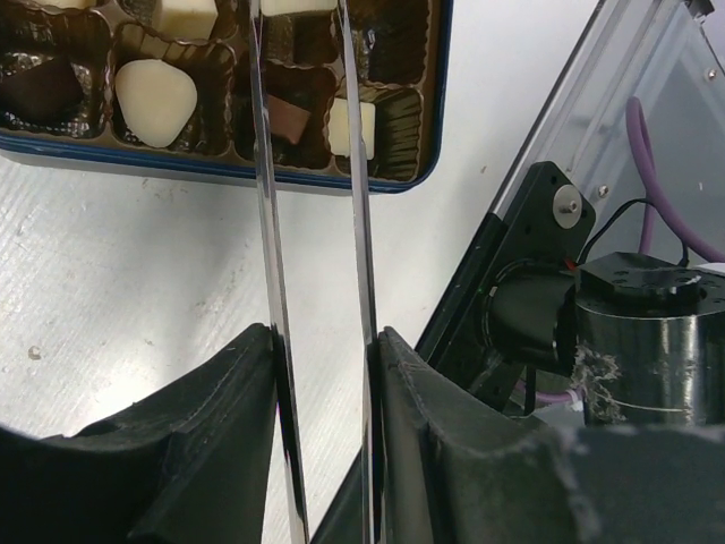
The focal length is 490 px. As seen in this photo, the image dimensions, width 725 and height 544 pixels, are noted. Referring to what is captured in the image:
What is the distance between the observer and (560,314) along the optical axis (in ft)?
0.864

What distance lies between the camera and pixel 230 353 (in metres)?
0.114

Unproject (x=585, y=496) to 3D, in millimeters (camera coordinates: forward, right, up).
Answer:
(30, 14, -14)

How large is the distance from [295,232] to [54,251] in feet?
0.361

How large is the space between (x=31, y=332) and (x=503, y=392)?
0.911ft

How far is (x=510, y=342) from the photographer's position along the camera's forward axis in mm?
295

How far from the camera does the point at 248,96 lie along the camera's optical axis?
0.199 metres

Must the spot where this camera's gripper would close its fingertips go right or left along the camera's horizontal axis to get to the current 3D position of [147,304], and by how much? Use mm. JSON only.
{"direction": "left", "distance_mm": 87}

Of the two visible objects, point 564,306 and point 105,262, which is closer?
point 105,262

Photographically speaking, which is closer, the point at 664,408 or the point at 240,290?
the point at 664,408

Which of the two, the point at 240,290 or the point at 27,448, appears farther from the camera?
the point at 240,290

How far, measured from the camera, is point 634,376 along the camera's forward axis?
0.674ft

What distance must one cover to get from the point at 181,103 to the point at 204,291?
0.283 feet

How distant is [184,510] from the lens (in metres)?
0.064

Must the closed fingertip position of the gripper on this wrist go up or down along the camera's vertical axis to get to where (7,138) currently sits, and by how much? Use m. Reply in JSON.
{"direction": "up", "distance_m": 0.059}

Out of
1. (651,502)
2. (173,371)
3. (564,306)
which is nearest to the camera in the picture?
(651,502)

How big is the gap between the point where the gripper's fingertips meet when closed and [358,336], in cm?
13.4

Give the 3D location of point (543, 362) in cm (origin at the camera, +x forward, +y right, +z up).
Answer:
(27.8, 10.1, -5.0)

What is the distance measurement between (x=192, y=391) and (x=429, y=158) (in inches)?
6.55

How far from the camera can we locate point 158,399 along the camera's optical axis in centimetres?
8.7

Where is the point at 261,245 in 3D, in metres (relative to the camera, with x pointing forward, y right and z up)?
(0.245, -0.051, 0.013)

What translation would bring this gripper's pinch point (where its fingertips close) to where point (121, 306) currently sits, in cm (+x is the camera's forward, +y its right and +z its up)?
(6.7, -9.7, 0.3)

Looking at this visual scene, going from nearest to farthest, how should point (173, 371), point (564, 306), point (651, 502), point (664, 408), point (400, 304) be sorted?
point (651, 502) → point (664, 408) → point (173, 371) → point (564, 306) → point (400, 304)

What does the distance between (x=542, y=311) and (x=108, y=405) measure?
225 mm

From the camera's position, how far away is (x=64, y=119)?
186 mm

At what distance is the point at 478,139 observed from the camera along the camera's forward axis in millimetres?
311

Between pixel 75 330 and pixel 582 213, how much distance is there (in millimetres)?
325
